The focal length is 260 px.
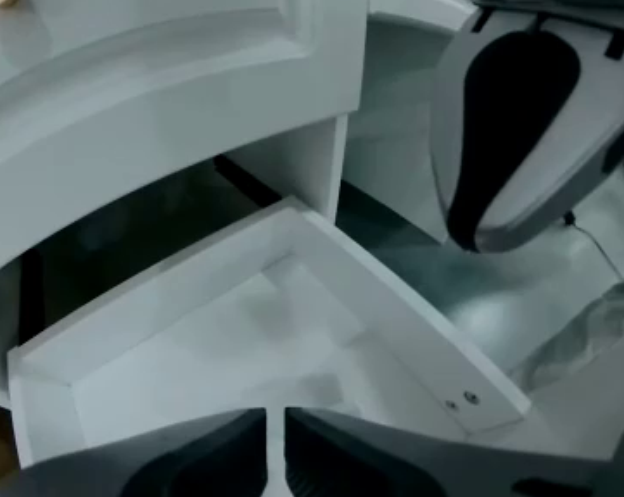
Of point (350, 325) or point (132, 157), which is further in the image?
point (350, 325)

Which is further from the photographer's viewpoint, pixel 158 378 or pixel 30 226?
pixel 158 378

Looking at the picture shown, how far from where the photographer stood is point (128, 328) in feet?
0.738

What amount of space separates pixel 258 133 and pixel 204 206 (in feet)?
0.946

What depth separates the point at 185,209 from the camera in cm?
40.3

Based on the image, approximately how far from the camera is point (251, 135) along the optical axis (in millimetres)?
157

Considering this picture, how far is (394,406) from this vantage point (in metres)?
0.233

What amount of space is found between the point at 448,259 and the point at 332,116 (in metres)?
0.706

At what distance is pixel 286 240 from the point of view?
1.058 feet

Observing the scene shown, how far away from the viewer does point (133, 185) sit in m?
0.120

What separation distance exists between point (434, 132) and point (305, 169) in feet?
0.605

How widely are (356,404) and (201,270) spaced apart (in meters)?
0.213

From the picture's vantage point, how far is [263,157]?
33.0cm

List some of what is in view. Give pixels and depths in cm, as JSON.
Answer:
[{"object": "open drawer", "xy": [235, 335], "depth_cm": 26.9}]

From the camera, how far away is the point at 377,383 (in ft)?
0.811

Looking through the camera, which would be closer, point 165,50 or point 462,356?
point 165,50

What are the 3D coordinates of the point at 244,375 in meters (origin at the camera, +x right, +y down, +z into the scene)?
(-0.067, 0.131, 0.241)

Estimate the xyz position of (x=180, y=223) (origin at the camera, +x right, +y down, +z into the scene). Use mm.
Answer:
(-209, -44, 384)
